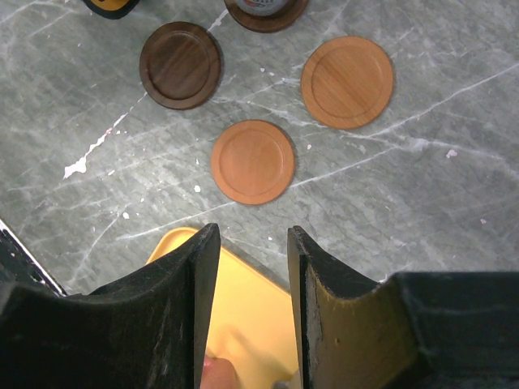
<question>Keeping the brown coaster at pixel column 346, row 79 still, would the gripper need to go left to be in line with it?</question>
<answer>No</answer>
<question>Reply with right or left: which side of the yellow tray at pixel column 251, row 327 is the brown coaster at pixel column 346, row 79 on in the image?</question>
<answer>Right</answer>
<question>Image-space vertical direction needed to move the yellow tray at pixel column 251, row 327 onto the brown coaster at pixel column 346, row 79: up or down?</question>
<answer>Up</answer>
